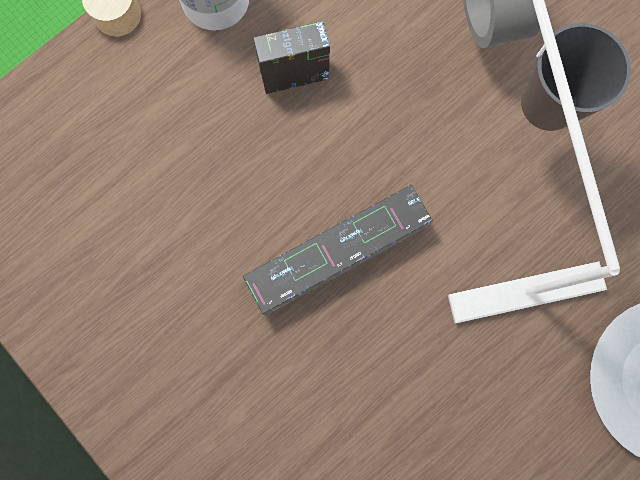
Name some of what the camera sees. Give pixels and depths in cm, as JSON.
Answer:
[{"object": "cup", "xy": [585, 73], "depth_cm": 62.1}]

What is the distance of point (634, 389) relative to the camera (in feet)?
2.35

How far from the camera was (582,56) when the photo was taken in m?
0.61

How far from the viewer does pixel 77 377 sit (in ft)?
2.38

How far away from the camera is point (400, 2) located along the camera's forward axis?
2.574ft

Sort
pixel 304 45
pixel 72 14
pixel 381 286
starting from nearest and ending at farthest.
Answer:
pixel 304 45 → pixel 381 286 → pixel 72 14

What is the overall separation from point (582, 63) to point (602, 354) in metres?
0.29

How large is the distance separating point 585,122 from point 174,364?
1.663 feet

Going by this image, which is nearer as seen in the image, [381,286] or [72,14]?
[381,286]

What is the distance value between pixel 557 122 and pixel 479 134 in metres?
0.16

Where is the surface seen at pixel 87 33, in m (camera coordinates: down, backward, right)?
(-0.228, -0.780, -0.256)

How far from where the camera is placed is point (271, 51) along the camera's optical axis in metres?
0.69

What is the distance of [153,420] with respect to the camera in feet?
2.35

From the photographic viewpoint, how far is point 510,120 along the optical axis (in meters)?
0.76

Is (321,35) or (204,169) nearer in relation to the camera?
(321,35)

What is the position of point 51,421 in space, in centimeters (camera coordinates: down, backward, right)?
(26.2, -101.9, -38.7)

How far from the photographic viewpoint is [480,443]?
714mm

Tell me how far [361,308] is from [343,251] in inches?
2.79
